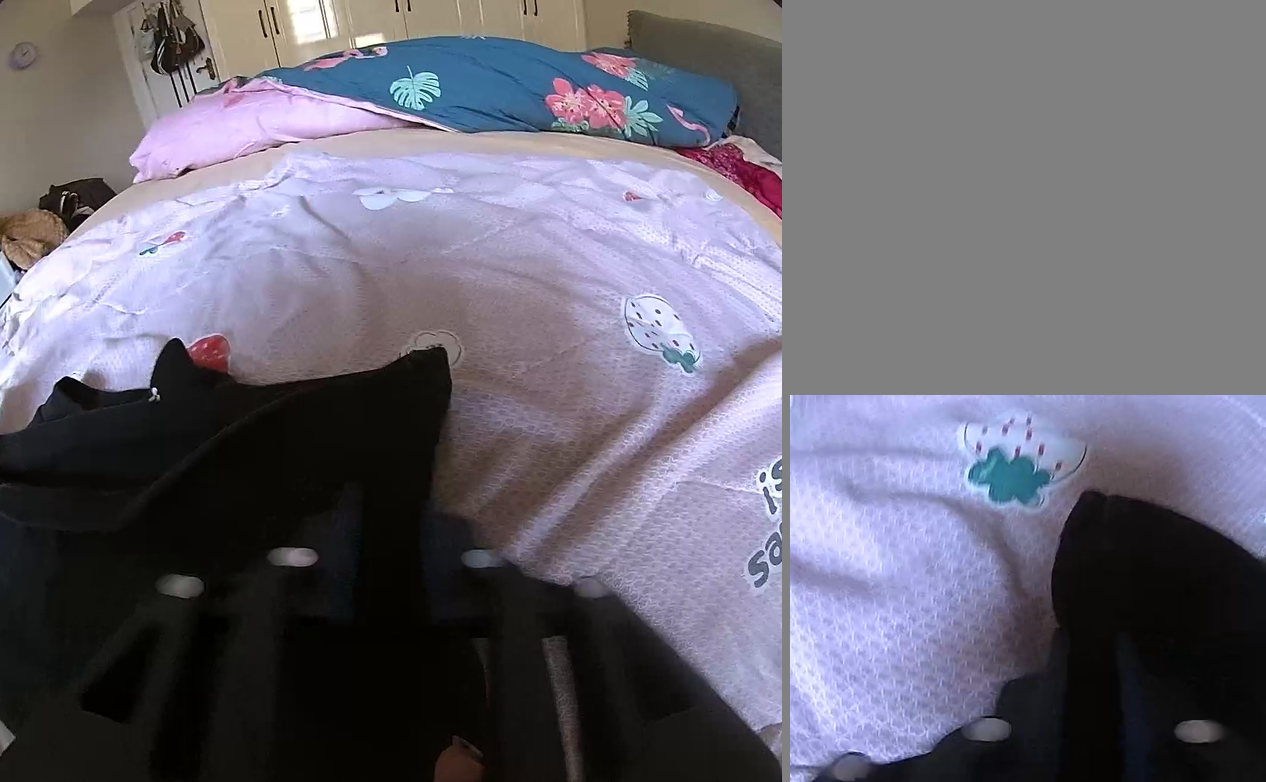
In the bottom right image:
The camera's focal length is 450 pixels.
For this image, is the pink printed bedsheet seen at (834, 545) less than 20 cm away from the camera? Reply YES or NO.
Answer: YES
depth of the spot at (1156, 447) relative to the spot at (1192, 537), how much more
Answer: about 8.3 cm
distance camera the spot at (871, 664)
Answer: about 14.3 cm
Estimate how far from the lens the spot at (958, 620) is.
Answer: about 15.5 cm
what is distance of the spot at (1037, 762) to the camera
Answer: about 7.8 cm
